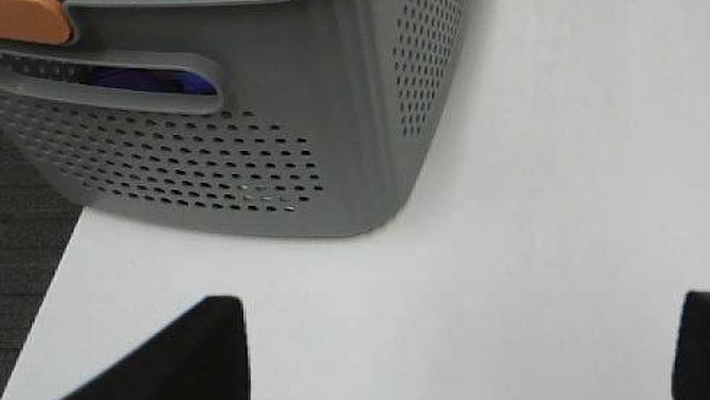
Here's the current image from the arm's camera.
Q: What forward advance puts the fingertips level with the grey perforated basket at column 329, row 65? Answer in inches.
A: Around 8.2 in.
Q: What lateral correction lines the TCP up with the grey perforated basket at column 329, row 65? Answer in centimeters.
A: Left 5.5 cm.
